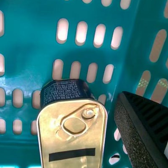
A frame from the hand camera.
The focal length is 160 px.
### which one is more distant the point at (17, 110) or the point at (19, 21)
point at (17, 110)

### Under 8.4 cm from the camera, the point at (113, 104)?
No

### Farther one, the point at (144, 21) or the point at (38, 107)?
point at (38, 107)

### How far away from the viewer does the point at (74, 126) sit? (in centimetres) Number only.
13.3

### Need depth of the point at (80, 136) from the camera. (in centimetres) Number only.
13.9

